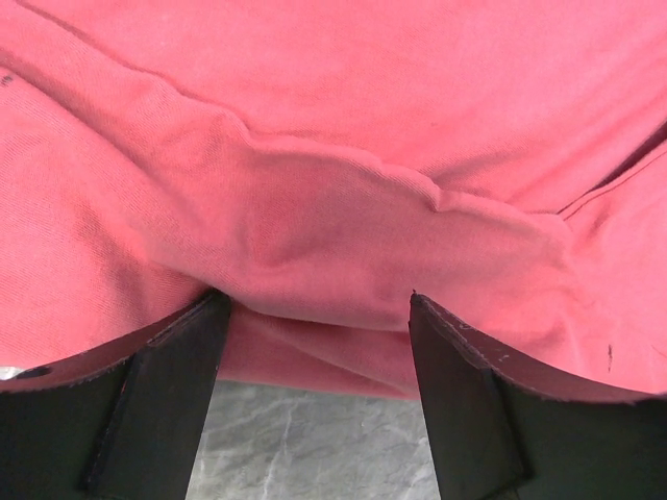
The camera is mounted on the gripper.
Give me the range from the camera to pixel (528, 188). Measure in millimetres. About 185 millimetres
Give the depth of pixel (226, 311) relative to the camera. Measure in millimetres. About 152 millimetres
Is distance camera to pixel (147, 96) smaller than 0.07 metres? No
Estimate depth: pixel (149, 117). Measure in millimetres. About 132 millimetres
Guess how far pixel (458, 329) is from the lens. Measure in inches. About 4 inches
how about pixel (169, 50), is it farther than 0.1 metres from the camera Yes
